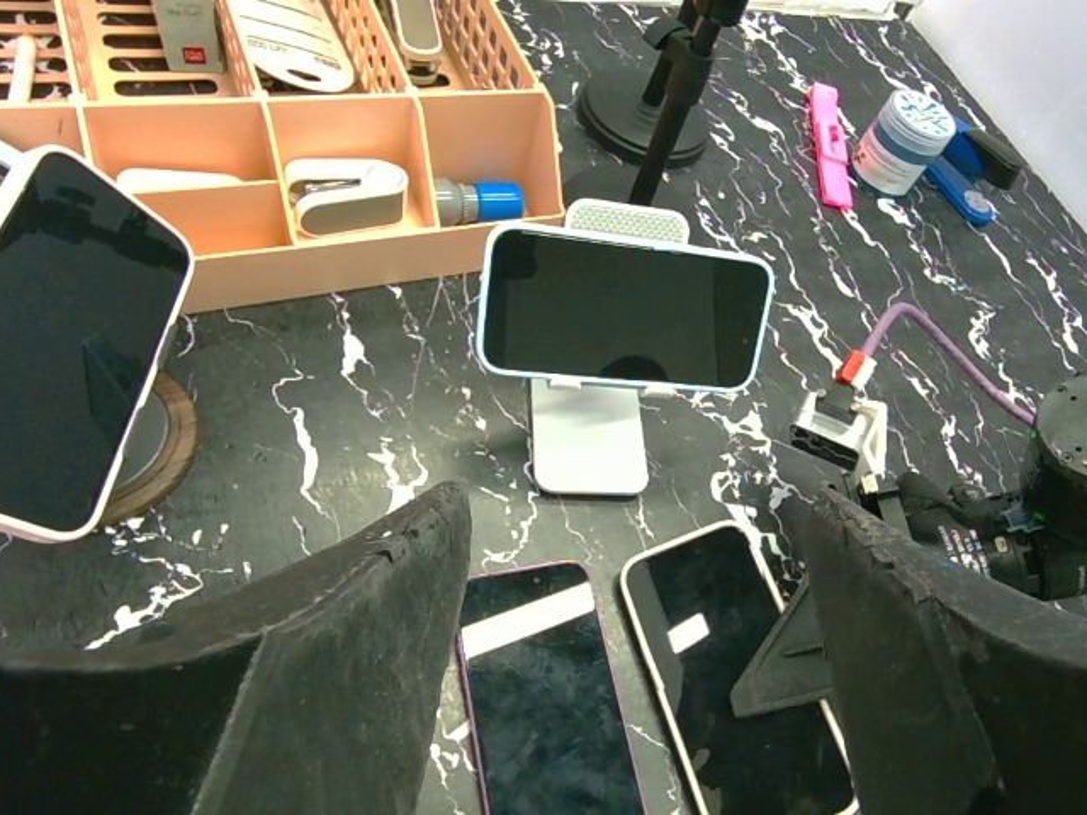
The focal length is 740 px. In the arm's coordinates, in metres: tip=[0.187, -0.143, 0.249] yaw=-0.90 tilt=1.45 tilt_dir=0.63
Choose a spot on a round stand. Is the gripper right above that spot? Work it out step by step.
Round stand: at (163, 442)
Where the gripper would land: (487, 714)
Gap right in the picture ≈ -0.171 m
Gap up in the picture ≈ 0.115 m
Picture right, in the arm's axes = (cos(yaw), sin(yaw)) = (cos(-0.90), sin(-0.90)) = (0.622, -0.783)
Picture up, in the arm's axes = (-sin(yaw), cos(yaw)) = (0.783, 0.622)
Move = gap right × picture right + gap up × picture up = -0.171 × (0.622, -0.783) + 0.115 × (0.783, 0.622) = (-0.016, 0.205) m
Goal = tip + move = (0.187, -0.143) + (-0.016, 0.205) = (0.171, 0.062) m
Distance to move = √((-0.016)² + 0.205²) = 0.206 m
Lined up (within 0.02 m)? 0.206 ≥ 0.02, so no
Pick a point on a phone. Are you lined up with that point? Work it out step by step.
Phone: at (537, 683)
Where the gripper would land: (487, 714)
Gap right in the picture ≈ 0.022 m
Gap up in the picture ≈ 0.015 m
Picture right, in the arm's axes = (cos(yaw), sin(yaw)) = (cos(-0.90), sin(-0.90)) = (0.622, -0.783)
Picture up, in the arm's axes = (-sin(yaw), cos(yaw)) = (0.783, 0.622)
Move = gap right × picture right + gap up × picture up = 0.022 × (0.622, -0.783) + 0.015 × (0.783, 0.622) = (0.025, -0.008) m
Goal = tip + move = (0.187, -0.143) + (0.025, -0.008) = (0.212, -0.151) m
Distance to move = √(0.025² + (-0.008)²) = 0.026 m
Lined up (within 0.02 m)? 0.026 ≥ 0.02, so no
